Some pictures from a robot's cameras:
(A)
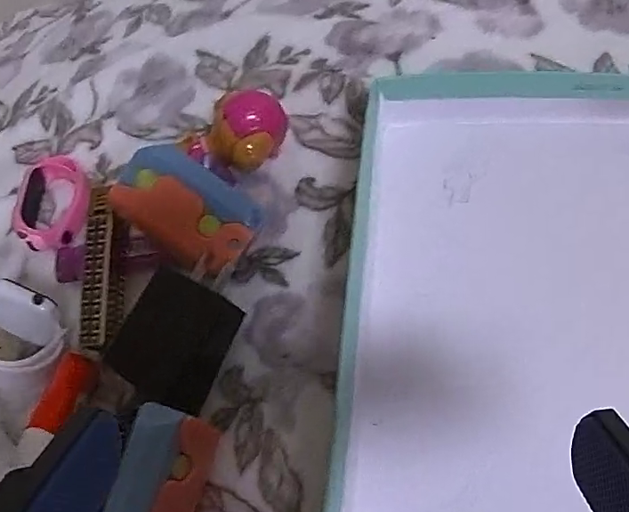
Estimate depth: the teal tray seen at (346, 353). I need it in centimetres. 19.5 centimeters.
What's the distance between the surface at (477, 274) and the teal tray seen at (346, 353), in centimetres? 7.2 centimeters.
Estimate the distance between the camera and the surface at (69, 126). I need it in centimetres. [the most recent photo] 35.1 centimeters.
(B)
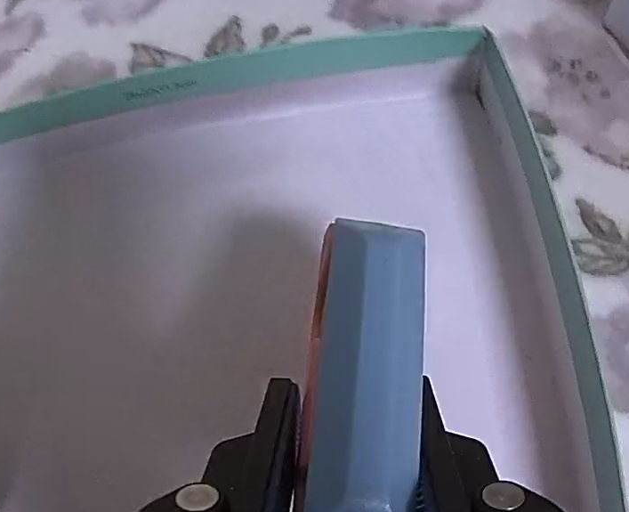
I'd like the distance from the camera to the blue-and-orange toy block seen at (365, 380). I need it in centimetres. 8.8 centimeters.
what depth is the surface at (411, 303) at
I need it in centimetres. 9.6 centimeters.
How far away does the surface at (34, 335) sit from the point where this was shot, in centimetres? 17.3 centimeters.
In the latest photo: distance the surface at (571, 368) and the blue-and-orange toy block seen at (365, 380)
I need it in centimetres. 7.9 centimeters.
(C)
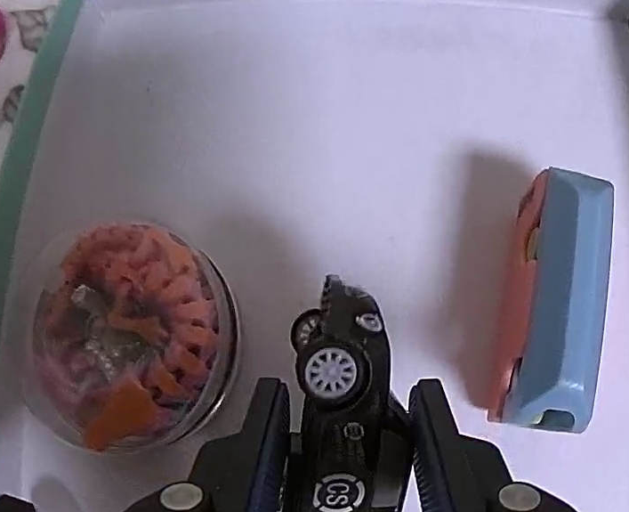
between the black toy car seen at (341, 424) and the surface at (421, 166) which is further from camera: The surface at (421, 166).
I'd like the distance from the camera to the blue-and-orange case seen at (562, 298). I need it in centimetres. 12.1 centimeters.
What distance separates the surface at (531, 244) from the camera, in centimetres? 14.3 centimeters.
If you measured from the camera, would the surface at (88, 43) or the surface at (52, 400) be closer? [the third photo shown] The surface at (52, 400).
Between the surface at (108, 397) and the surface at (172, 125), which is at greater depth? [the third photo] The surface at (172, 125).
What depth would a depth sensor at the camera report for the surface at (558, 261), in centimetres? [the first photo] 22.2 centimeters.
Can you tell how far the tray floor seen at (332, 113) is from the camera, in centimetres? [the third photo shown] 18.6 centimeters.
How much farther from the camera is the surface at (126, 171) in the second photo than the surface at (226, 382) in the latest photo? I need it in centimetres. 4.4 centimeters.
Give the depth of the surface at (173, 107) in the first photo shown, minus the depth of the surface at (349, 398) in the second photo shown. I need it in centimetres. 24.4 centimeters.
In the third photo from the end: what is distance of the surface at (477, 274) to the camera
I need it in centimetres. 22.8 centimeters.
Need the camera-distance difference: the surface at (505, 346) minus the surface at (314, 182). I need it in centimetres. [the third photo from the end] -6.8 centimeters.
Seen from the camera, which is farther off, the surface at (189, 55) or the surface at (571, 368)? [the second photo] The surface at (189, 55).
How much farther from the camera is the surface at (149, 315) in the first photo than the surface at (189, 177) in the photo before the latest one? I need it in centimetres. 3.3 centimeters.
